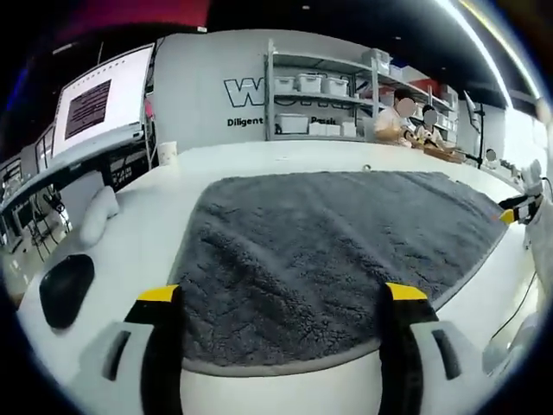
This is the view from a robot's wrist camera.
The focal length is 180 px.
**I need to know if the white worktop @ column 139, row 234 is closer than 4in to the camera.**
nope

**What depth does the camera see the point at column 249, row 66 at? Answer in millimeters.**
I'd estimate 2113mm.

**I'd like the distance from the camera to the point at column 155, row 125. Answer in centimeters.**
Somewhere near 192.4cm.

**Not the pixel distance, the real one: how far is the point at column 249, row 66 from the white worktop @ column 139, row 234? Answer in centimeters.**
That's roughly 290.5cm.

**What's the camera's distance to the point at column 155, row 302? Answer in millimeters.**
Approximately 74mm.

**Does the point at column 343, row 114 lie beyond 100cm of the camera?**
yep

